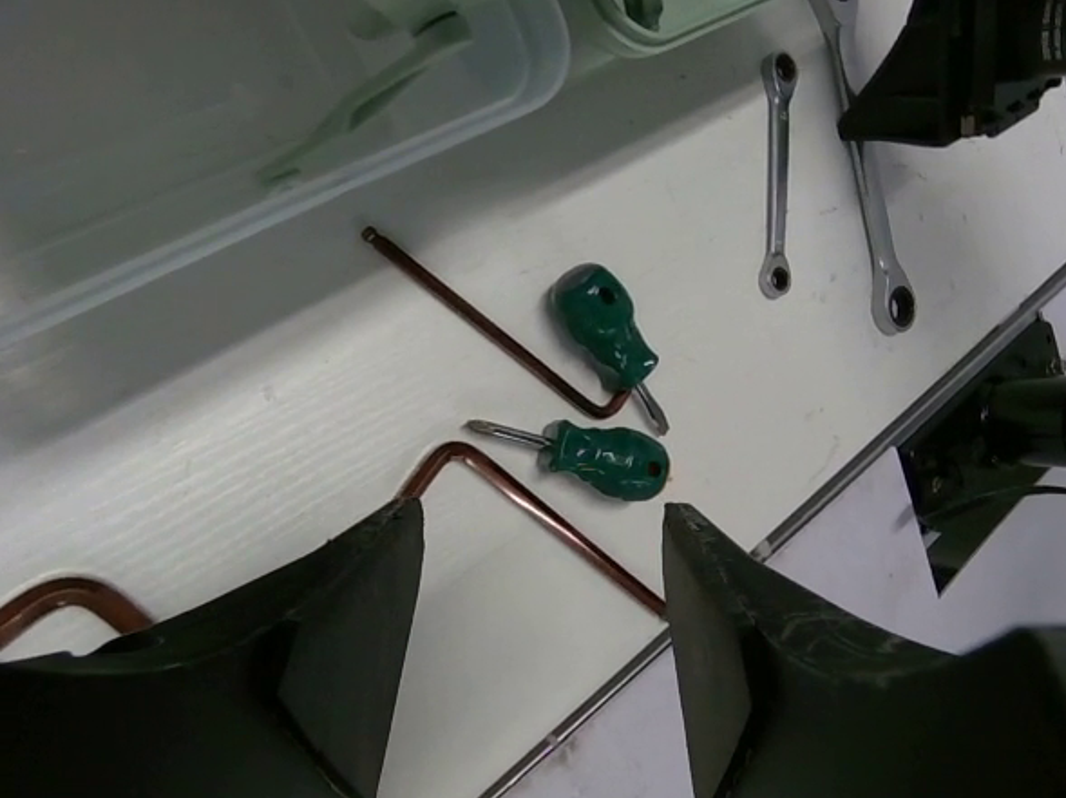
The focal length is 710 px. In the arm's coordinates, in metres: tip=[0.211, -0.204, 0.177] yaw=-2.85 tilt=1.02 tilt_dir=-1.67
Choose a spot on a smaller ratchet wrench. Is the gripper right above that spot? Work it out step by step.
Smaller ratchet wrench: at (779, 69)
Going straight down, the gripper lands at: (343, 485)
Offset right in the image ≈ 0.242 m
Offset up in the image ≈ 0.234 m
Image right, in the arm's axes = (cos(yaw), sin(yaw)) = (cos(-2.85), sin(-2.85)) = (-0.958, -0.287)
Image up, in the arm's axes = (-sin(yaw), cos(yaw)) = (0.287, -0.958)
Move = offset right × image right + offset up × image up = 0.242 × (-0.958, -0.287) + 0.234 × (0.287, -0.958) = (-0.165, -0.294) m
Target = tip + move = (0.211, -0.204) + (-0.165, -0.294) = (0.046, -0.498) m
Length of the move = √((-0.165)² + (-0.294)²) = 0.337 m
Lined up (within 0.02 m)? 0.337 ≥ 0.02, so no
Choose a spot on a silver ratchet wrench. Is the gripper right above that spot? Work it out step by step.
Silver ratchet wrench: at (894, 303)
Going straight down, the gripper lands at: (343, 485)
Offset right in the image ≈ 0.348 m
Offset up in the image ≈ 0.110 m
Image right, in the arm's axes = (cos(yaw), sin(yaw)) = (cos(-2.85), sin(-2.85)) = (-0.958, -0.287)
Image up, in the arm's axes = (-sin(yaw), cos(yaw)) = (0.287, -0.958)
Move = offset right × image right + offset up × image up = 0.348 × (-0.958, -0.287) + 0.110 × (0.287, -0.958) = (-0.302, -0.205) m
Target = tip + move = (0.211, -0.204) + (-0.302, -0.205) = (-0.091, -0.409) m
Length of the move = √((-0.302)² + (-0.205)²) = 0.365 m
Lined up (within 0.02 m)? 0.365 ≥ 0.02, so no
